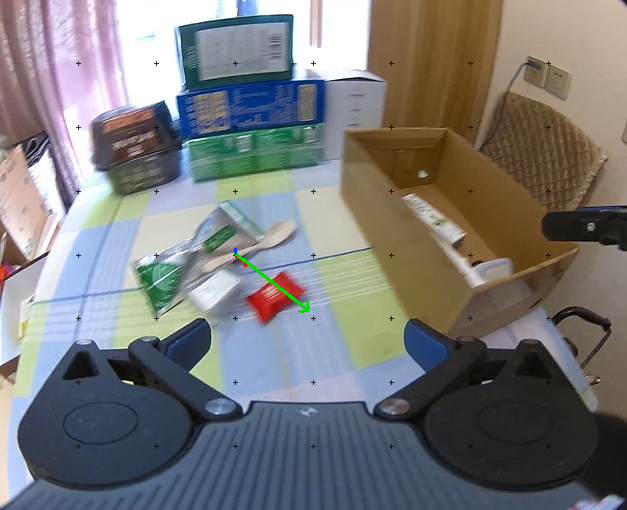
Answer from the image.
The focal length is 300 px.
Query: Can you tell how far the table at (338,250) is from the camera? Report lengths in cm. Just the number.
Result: 44.1
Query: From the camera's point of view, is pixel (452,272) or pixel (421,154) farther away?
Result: pixel (421,154)
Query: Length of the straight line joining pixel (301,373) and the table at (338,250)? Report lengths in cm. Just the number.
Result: 19.7
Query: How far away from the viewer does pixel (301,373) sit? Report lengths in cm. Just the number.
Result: 30.7
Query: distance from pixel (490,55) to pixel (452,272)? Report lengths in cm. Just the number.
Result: 93.1
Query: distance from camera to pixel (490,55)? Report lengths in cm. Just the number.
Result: 69.1
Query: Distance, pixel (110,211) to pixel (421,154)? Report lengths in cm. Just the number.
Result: 61.6
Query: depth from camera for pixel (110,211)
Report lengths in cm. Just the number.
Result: 49.2
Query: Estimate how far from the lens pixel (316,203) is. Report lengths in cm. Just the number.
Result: 51.7
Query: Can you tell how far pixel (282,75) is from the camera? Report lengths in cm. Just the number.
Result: 45.5
